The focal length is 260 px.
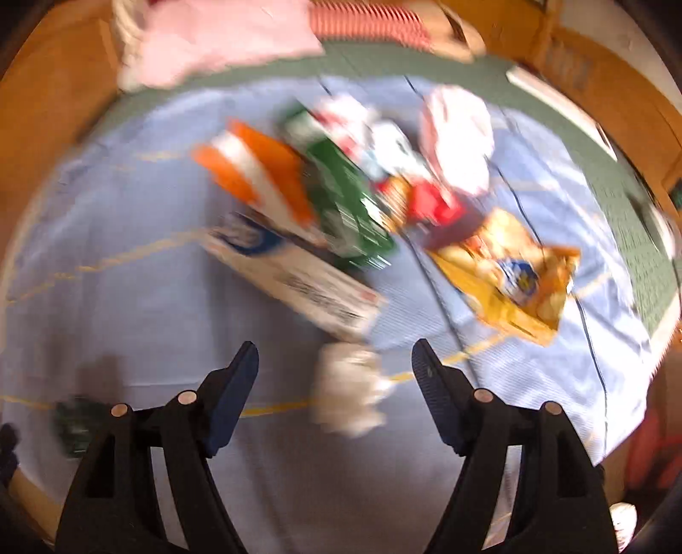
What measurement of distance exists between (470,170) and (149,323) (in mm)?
299

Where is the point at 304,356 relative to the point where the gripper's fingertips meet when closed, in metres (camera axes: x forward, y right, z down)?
(0.044, -0.024, 0.018)

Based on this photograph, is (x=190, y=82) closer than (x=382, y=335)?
No

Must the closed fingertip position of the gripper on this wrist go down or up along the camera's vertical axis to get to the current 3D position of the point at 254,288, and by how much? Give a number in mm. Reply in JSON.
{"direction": "up", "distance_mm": 28}

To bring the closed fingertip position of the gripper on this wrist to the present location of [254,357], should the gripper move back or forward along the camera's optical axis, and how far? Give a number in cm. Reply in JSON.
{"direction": "back", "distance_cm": 2.3}

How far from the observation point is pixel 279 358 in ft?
0.564

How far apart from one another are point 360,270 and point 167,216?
0.202 metres

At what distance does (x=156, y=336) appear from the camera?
0.560 ft

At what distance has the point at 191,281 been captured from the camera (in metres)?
0.194

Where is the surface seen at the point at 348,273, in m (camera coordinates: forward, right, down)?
(0.202, 0.008, -0.003)

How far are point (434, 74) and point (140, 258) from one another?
0.663 m

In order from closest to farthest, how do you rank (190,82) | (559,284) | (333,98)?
(559,284) → (333,98) → (190,82)

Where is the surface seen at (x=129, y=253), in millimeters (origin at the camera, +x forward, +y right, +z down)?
(203, -211, -24)

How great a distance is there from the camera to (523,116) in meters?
0.378

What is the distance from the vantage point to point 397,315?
0.188 meters

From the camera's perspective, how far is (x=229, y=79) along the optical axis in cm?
39.8

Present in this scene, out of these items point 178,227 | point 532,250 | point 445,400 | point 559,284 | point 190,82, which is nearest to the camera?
point 445,400

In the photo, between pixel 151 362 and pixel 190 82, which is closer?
pixel 151 362

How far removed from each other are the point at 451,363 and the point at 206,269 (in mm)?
207

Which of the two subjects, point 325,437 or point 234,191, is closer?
point 325,437

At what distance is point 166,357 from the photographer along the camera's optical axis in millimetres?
165

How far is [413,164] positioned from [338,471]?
0.247 m

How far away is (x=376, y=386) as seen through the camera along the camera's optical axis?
0.164m

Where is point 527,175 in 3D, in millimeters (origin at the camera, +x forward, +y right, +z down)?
(274, 264, -142)

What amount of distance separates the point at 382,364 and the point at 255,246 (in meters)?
0.123

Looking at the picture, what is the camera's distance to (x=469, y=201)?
0.242 m

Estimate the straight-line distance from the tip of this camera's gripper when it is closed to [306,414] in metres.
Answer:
0.063
